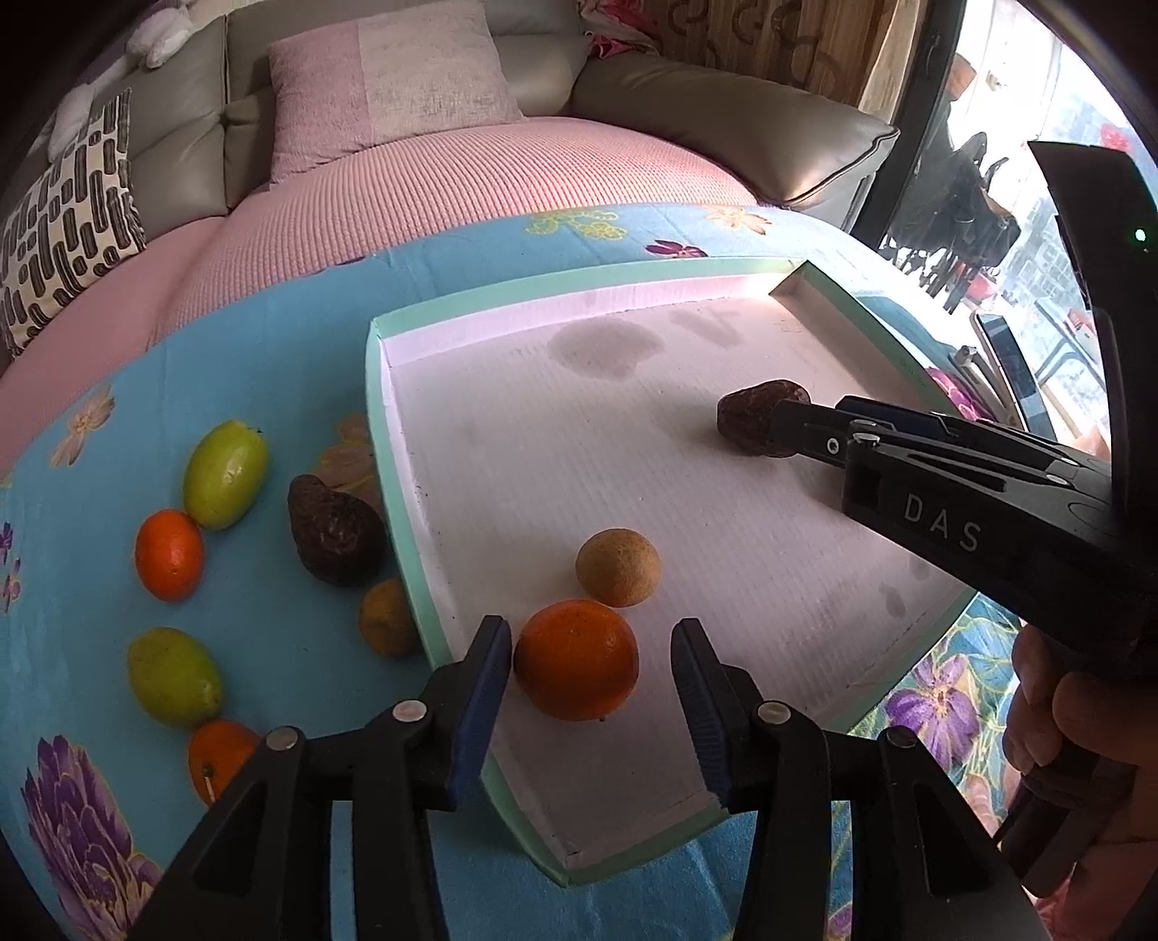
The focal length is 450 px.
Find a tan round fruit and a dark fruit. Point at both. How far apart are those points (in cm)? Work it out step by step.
Tan round fruit: pixel (618, 565), depth ~ 13.4 cm
Dark fruit: pixel (334, 530), depth ~ 13.2 cm
Difference across the image ~ 9.5 cm
Depth difference = 13.4 - 13.2 = 0.2 cm
Distance = sqrt(difference across the image**2 + depth difference**2) = sqrt(9.5**2 + 0.2**2) = 9.5 cm
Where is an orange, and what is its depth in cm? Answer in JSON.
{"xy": [577, 669], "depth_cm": 11.5}
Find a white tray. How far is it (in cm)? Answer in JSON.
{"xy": [377, 404], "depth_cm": 15.3}
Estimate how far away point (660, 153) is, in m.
0.432
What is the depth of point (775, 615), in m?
0.154
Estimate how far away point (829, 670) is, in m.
0.145
